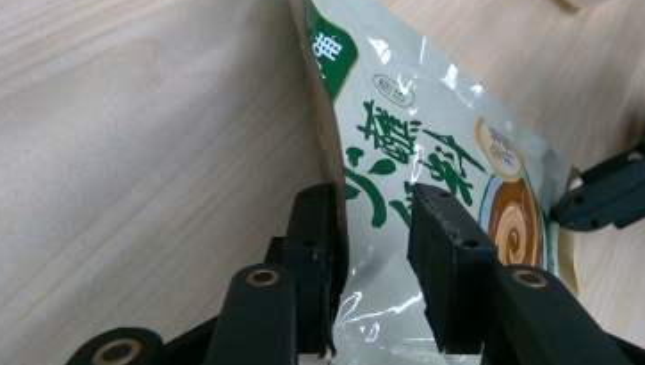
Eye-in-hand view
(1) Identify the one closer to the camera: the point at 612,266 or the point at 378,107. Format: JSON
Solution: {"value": "point at 378,107"}
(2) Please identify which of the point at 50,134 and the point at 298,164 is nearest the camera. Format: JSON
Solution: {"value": "point at 50,134"}
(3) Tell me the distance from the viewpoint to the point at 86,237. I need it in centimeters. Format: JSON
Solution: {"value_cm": 10.2}
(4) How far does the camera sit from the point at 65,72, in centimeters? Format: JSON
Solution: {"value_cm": 11.2}
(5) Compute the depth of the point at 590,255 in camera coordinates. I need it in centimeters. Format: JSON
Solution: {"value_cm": 18.0}
